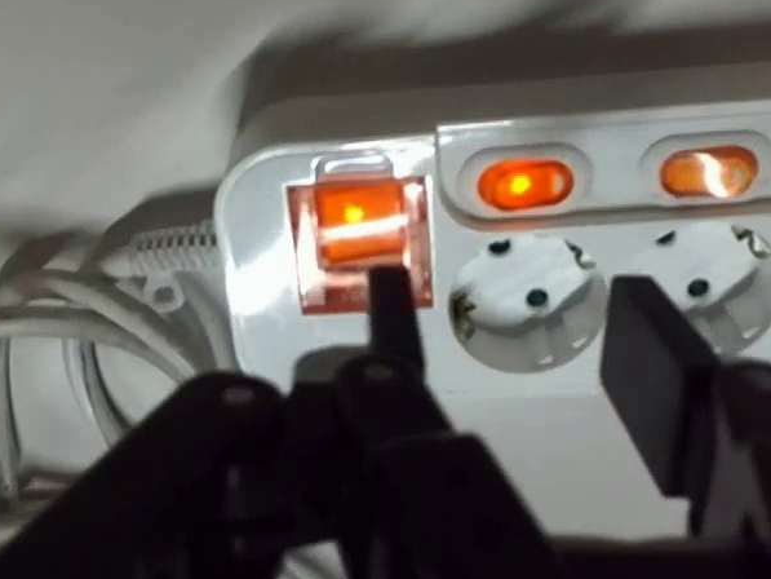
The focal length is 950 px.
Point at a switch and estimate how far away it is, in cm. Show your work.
Location: (527, 184)
Opposite edges: (477, 185), (574, 185)
Size in pixels = 574 - 477 = 97 px
Actual size ≈ 2.3 cm
Distance from the camera = focal length · actual size / size in pixels = 950 · 2.3 / 97 = 22.5 cm
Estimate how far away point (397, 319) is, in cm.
14.6
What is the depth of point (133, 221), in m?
0.273
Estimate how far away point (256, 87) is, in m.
0.254
